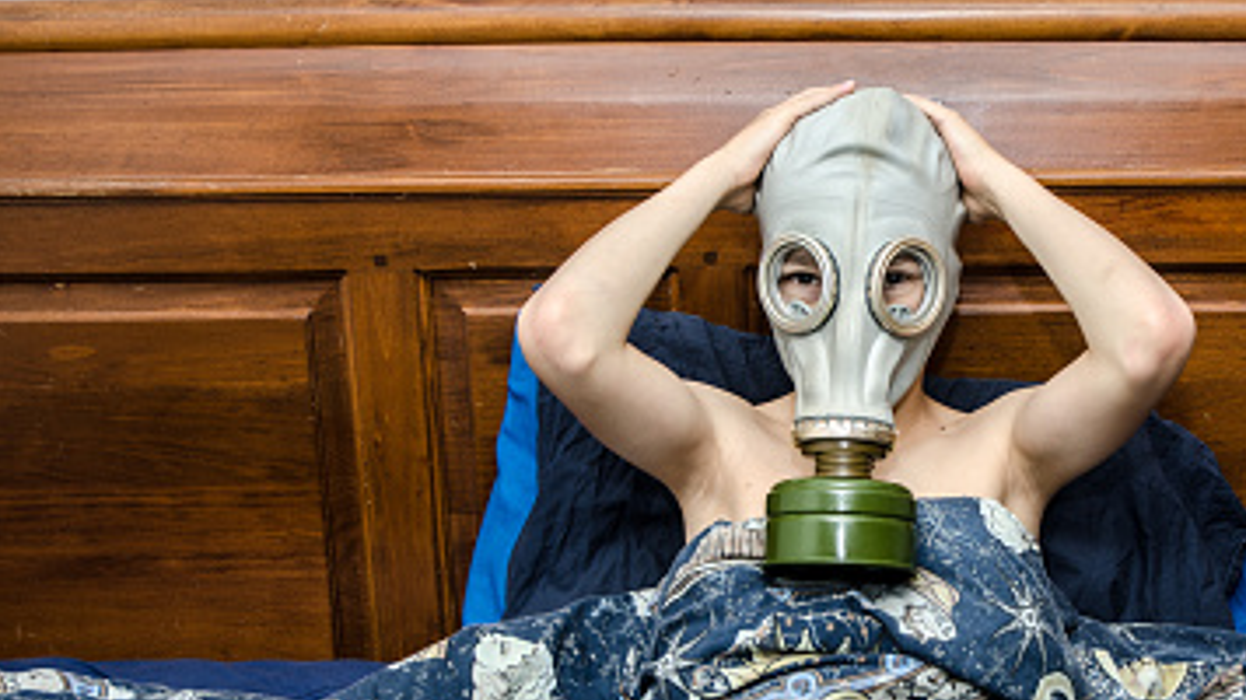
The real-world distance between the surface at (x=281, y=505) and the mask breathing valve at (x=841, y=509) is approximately 0.5 meters.
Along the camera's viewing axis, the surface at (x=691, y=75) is 1.8 meters out.
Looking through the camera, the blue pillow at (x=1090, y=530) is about 1.7 meters away.
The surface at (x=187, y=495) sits 1.8 meters from the camera.
